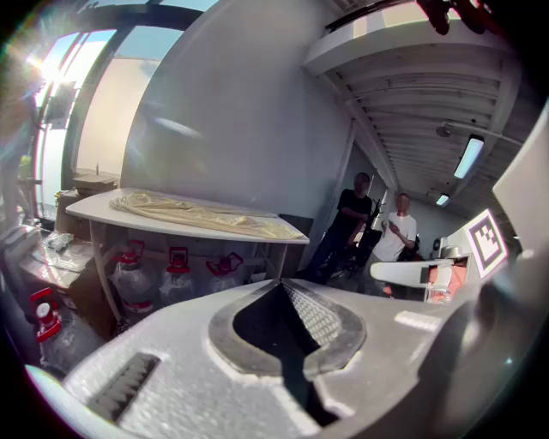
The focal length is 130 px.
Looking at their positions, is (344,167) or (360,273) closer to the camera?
(344,167)

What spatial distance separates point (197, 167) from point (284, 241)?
0.871m

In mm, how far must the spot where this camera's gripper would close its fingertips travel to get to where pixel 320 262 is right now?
1883

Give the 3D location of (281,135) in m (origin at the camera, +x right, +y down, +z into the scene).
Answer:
(0.040, -0.810, 1.124)

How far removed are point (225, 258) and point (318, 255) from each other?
144.7 cm

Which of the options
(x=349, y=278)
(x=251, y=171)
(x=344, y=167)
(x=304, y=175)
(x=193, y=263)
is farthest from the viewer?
(x=349, y=278)

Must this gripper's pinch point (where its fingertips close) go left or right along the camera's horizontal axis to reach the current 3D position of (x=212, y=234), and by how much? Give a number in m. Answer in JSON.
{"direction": "left", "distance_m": 0.246}

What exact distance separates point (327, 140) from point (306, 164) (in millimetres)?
473

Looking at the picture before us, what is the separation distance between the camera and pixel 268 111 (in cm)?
97.9

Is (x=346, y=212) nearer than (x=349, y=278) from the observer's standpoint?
Yes

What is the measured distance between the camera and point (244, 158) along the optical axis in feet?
3.387

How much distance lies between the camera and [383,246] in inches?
53.83

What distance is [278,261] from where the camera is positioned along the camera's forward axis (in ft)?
2.406

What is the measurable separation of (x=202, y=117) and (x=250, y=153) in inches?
19.48

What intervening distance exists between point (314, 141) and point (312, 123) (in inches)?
8.59

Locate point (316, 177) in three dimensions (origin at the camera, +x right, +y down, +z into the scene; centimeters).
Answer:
(49.4, -51.2, 154.8)

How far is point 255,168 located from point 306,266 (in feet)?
5.691

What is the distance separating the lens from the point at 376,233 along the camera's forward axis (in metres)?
2.896

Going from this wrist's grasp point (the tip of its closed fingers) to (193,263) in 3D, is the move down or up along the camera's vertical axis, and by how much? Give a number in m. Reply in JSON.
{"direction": "down", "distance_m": 0.186}

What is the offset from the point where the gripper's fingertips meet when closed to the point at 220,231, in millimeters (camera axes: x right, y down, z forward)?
(-235, -3, 374)

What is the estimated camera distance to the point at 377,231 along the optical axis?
2.891 m

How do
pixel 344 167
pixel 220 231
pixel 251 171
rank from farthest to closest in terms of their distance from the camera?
pixel 344 167 → pixel 251 171 → pixel 220 231

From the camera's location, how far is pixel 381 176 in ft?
9.517

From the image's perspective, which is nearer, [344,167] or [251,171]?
[251,171]

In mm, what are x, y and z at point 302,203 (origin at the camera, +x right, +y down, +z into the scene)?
(303, -182, 1558)

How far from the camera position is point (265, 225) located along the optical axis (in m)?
0.678

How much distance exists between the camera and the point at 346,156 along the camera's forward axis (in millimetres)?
1684
